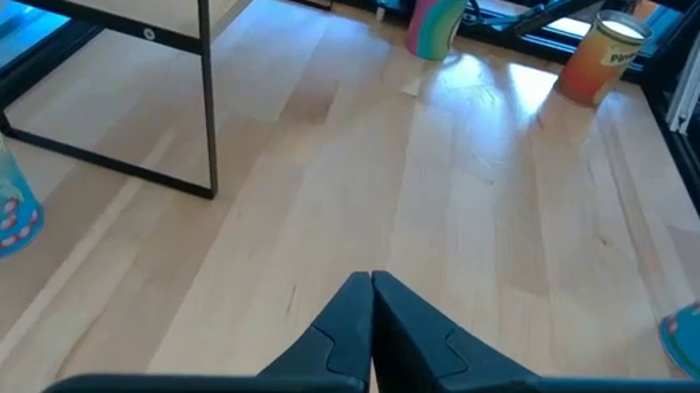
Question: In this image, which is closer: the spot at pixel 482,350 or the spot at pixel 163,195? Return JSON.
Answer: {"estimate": "spot at pixel 482,350"}

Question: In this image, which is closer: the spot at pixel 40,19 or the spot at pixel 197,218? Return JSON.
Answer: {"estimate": "spot at pixel 197,218"}

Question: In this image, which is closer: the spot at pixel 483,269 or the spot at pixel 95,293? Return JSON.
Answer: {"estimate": "spot at pixel 95,293"}

